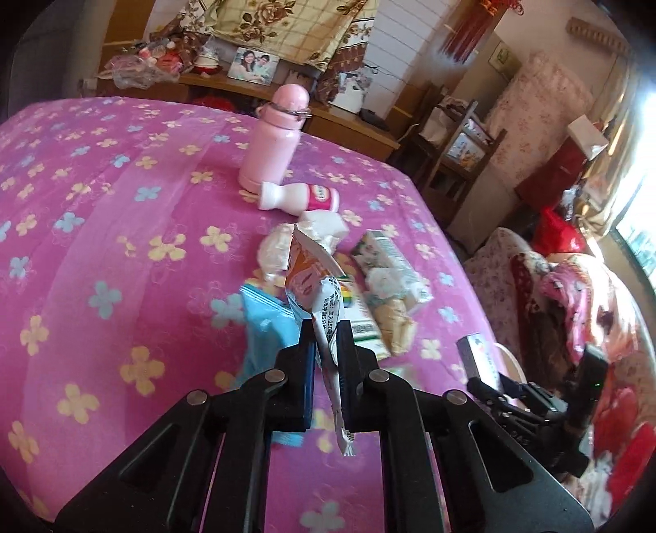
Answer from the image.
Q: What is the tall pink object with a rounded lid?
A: A pink bottle
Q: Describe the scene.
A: A black gripper holds a crinkled foil packet above a surface covered in purple-pink floral fabric. Bottles, boxes and small packages sit on the fabric. Behind it are a wooden ledge with photos, a wooden chair, patterned curtains and a bright window.
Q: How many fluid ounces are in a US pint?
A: A US pint has 16 US fluid ounces.
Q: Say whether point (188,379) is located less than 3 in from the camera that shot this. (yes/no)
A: No.
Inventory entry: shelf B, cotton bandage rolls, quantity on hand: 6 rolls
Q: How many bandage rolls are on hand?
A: There are 6 rolls on hand.
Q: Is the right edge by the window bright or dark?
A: Very bright, washed out
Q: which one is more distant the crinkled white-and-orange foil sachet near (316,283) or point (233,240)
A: Point (233,240).
